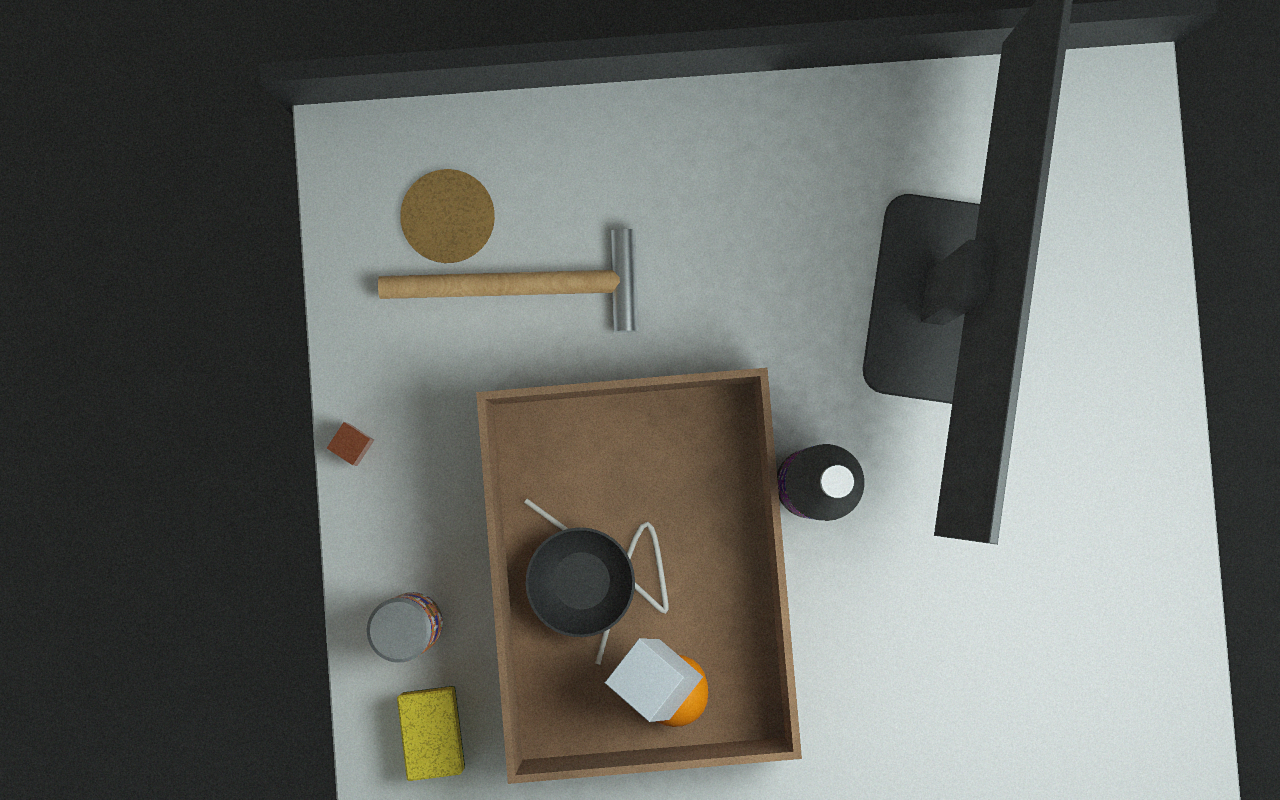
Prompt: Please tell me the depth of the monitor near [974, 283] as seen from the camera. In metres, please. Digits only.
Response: 1.82

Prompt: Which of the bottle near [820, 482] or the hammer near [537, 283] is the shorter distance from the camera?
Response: bottle

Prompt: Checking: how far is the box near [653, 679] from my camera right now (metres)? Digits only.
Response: 1.93

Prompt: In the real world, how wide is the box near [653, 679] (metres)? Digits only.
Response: 0.08

